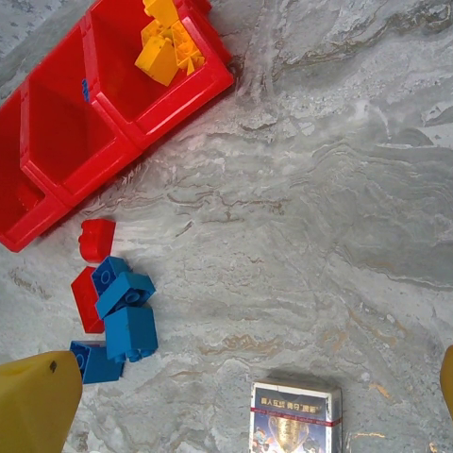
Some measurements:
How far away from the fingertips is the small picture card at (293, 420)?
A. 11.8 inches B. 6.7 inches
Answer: B
